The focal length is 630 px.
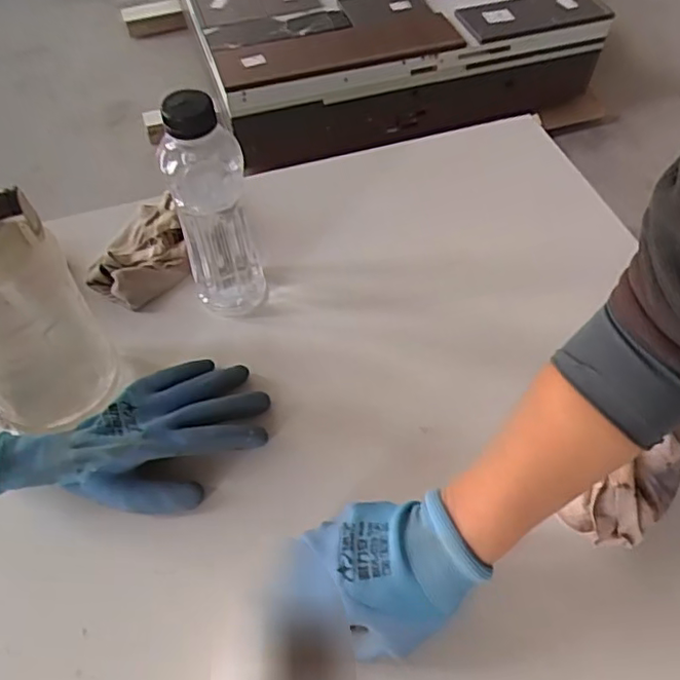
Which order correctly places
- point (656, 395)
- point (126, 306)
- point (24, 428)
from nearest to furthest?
point (656, 395) < point (24, 428) < point (126, 306)

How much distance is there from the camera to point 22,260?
1.435 feet

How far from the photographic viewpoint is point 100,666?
1.474 feet

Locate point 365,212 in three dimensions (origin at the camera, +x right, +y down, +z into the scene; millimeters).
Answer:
(29, -148, 725)

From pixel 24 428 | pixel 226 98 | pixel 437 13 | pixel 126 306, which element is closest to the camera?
pixel 24 428

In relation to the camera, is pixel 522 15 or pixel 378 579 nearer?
pixel 378 579

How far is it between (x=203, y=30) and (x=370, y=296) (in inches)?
65.77

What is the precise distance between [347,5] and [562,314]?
1.895 m

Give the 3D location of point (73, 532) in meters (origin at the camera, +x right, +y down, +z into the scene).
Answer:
(-0.212, 0.153, 0.500)

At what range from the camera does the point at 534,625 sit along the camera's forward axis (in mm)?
458

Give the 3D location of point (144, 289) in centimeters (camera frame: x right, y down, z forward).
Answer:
(-20.1, -5.2, 64.4)

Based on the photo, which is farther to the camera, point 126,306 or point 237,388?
point 126,306

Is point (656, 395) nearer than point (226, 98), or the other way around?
point (656, 395)

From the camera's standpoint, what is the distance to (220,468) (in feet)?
1.755

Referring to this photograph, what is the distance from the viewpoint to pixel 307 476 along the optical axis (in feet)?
1.736

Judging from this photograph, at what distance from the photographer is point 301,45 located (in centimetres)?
191.5

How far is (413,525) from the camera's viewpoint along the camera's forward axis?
1.351 ft

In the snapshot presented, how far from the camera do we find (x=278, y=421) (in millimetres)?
564

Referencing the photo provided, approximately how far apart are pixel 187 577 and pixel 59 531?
0.111m

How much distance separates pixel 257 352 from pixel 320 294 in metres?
0.095

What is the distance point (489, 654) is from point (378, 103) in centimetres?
180.9

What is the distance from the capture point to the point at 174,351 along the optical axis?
619 mm

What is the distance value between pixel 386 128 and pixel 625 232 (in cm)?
151.9
